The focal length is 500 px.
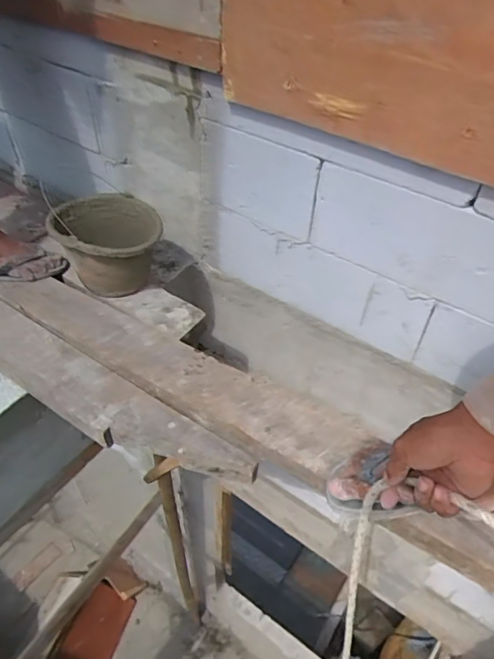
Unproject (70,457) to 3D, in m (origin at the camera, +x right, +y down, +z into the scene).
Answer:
(-0.427, 0.309, 1.222)

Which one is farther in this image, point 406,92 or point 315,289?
point 315,289

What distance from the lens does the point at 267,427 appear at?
0.846 meters

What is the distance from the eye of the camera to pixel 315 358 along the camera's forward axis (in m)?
1.261

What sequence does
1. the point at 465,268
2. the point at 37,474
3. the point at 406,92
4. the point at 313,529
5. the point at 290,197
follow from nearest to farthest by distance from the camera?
1. the point at 406,92
2. the point at 465,268
3. the point at 290,197
4. the point at 37,474
5. the point at 313,529

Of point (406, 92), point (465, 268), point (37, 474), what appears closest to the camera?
point (406, 92)

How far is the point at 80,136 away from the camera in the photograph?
1.240 m

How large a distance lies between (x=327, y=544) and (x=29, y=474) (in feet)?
3.446

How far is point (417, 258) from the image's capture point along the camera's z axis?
3.068 feet

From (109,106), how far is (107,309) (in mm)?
464

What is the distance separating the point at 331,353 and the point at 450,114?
0.604 m

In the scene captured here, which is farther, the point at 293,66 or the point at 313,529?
the point at 313,529

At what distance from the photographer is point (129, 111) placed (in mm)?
1124

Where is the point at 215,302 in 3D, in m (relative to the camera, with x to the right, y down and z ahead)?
(-0.083, -0.072, 1.332)

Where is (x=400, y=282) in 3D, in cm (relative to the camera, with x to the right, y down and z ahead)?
(29.8, -9.1, 97.8)

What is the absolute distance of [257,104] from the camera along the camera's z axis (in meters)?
0.913

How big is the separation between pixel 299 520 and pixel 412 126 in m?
1.399

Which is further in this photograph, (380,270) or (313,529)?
(313,529)

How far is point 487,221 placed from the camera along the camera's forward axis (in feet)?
2.721

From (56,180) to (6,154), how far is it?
19.5cm

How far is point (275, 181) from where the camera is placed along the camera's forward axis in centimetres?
102.0

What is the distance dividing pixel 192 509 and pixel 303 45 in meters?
2.052

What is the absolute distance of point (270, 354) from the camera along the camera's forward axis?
1.362 meters
